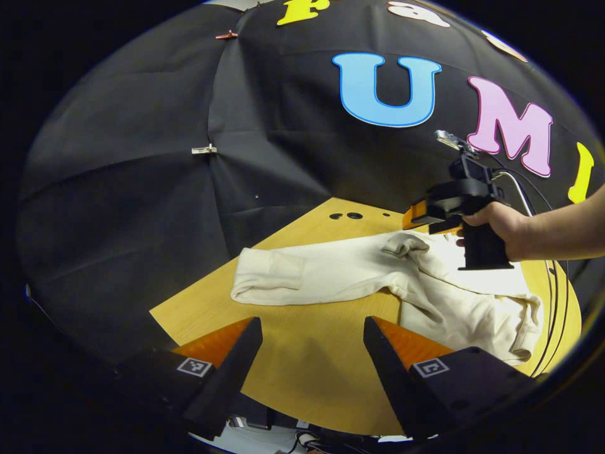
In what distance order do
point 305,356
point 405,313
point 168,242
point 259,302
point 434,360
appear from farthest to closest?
point 168,242 → point 259,302 → point 405,313 → point 305,356 → point 434,360

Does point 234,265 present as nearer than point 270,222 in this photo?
Yes

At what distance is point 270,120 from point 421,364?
0.809 m

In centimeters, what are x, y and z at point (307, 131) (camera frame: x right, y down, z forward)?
(1.2, -37.8, 63.2)

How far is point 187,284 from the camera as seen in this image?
64.8cm

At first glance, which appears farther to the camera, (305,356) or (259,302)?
(259,302)

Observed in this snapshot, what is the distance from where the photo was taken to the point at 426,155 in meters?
0.484

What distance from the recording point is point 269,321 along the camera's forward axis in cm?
27.6

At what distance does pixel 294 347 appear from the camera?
23.1cm

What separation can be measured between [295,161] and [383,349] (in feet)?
2.401

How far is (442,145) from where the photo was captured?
0.436 m

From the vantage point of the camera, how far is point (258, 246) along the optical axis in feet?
1.609

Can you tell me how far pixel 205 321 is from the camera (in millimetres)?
267

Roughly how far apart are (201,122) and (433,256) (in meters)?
0.825

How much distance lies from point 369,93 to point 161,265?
90.5 centimetres

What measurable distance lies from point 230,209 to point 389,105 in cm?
67.1

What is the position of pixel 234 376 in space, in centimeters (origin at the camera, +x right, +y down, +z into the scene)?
(-3.8, 8.9, 7.4)

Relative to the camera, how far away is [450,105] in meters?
0.343

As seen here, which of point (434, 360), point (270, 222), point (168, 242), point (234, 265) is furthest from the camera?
point (270, 222)

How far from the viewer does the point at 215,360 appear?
0.253 ft

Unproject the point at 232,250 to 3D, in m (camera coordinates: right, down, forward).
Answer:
(-0.284, 0.104, 0.781)

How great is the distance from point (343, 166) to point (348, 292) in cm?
51.0

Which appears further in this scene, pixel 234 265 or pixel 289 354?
pixel 234 265
